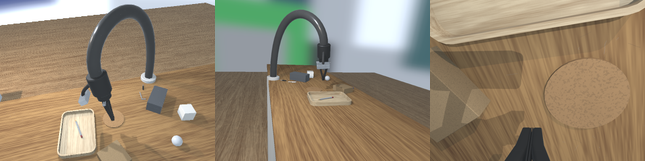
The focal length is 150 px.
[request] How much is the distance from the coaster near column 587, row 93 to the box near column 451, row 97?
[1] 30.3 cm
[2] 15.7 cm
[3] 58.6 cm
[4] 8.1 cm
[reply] 2
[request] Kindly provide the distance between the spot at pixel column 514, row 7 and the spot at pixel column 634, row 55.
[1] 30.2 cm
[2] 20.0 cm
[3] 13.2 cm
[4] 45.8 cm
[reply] 3
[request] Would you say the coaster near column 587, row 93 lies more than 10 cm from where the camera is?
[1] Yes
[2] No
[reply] 1
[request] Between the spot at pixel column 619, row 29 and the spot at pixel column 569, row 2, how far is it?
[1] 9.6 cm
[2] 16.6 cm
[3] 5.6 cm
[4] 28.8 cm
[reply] 3
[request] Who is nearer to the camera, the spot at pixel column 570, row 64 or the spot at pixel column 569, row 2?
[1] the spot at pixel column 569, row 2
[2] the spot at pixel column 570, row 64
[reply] 1
